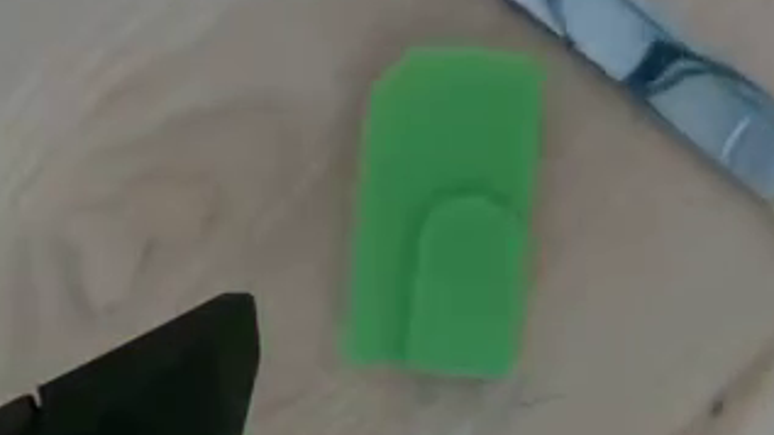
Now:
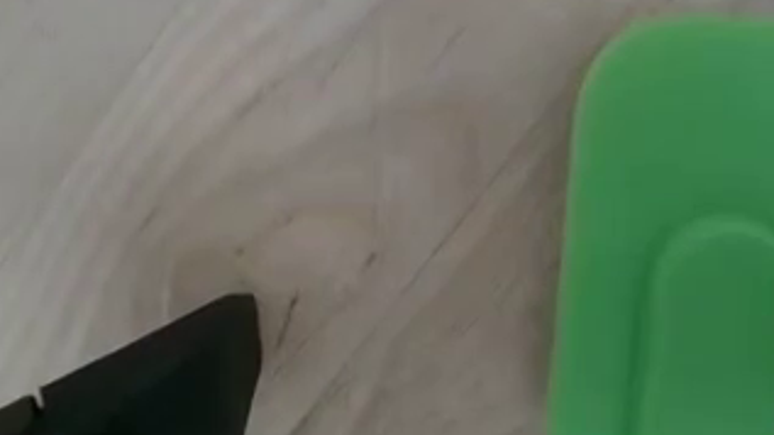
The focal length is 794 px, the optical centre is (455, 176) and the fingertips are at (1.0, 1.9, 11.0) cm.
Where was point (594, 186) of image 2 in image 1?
[376, 165]
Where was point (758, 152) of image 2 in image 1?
[496, 144]
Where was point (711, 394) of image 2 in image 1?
[460, 322]
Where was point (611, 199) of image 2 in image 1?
[388, 174]
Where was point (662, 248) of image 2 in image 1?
[425, 217]
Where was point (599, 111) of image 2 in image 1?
[381, 117]
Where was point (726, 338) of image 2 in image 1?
[472, 282]
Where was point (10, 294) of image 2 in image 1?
out of view
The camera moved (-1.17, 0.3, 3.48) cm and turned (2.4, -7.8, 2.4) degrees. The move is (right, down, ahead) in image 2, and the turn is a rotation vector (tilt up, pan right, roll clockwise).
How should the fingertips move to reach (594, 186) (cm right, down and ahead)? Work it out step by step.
In image 1: (376, 165)
Lens distortion: small
Without the rotation = (376, 165) rotated by (-2.4, 7.8, -2.4) degrees = (485, 199)
Shift in x = 485 − 594 = -109 px
Pixels from centre = 485 − 455 = 30 px
Depth = (focal length × move right − pixels from centre × move ahead) / shift = (794 × (-1.17) − 30 × 3.48) / (-109) = (-928.98 − 104.4) / (-109) = -1033.38 / (-109) = 9.5 cm
Right of the camera = (x − centre x) × depth / focal length = (594 − 455) × 9.5 / 794 = 1.7 cm
Down from the camera = (y − centre y) × depth / focal length = (186 − 176) × 9.5 / 794 = 0.1 cm
Offset = (right, down, depth) − fingertips = (1.7, 0.1, 9.5) − (1.0, 1.9, 11.0) = (0.7, -1.8, -1.5) cm
Between the fingers? no
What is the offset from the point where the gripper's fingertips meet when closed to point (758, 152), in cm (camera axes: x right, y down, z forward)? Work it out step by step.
In image 1: (496, 144)
Lens distortion: small
Without the rotation = (496, 144) rotated by (-2.4, 7.8, -2.4) degrees = (605, 173)
Shift in x = 605 − 758 = -153 px
Pixels from centre = 605 − 455 = 150 px
Depth = (focal length × move right − pixels from centre × move ahead) / shift = (794 × (-1.17) − 150 × 3.48) / (-153) = (-928.98 − 522) / (-153) = -1450.98 / (-153) = 9.5 cm
Right of the camera = (x − centre x) × depth / focal length = (758 − 455) × 9.5 / 794 = 3.6 cm
Down from the camera = (y − centre y) × depth / focal length = (152 − 176) × 9.5 / 794 = -0.3 cm
Offset = (right, down, depth) − fingertips = (3.6, -0.3, 9.5) − (1.0, 1.9, 11.0) = (2.6, -2.2, -1.5) cm
Between the fingers? no
